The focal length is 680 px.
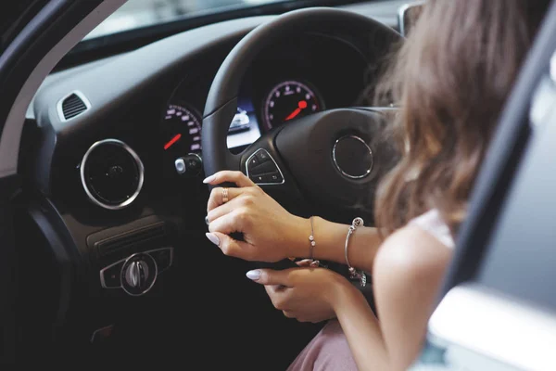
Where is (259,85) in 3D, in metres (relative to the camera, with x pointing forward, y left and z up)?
(1.65, 0.04, 0.24)

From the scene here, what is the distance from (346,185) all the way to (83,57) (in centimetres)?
85

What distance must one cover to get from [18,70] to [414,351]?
0.86 metres

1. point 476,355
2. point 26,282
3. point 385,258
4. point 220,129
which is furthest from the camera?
point 26,282

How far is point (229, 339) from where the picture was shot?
5.62 feet

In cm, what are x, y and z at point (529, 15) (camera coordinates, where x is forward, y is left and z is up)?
(60, -22, 15)

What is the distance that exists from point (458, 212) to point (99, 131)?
0.97 metres

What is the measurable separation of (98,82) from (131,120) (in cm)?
11

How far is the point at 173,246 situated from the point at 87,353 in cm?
33

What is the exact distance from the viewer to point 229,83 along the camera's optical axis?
4.06 ft

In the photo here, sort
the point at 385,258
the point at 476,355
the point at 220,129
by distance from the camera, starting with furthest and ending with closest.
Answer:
the point at 220,129
the point at 385,258
the point at 476,355

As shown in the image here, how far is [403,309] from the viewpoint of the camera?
27.2 inches

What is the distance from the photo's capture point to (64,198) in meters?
1.40

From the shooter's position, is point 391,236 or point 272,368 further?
point 272,368

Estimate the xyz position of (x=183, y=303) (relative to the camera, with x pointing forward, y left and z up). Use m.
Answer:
(1.65, 0.23, -0.28)

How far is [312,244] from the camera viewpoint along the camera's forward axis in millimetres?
1170

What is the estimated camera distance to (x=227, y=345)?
172 cm

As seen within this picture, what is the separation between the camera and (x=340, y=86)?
5.61 feet

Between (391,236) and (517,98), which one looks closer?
(517,98)

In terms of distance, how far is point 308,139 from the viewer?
4.44 feet

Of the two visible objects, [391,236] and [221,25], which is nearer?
[391,236]

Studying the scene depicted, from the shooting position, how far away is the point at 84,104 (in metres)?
1.44

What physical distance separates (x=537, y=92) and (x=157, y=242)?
1174mm
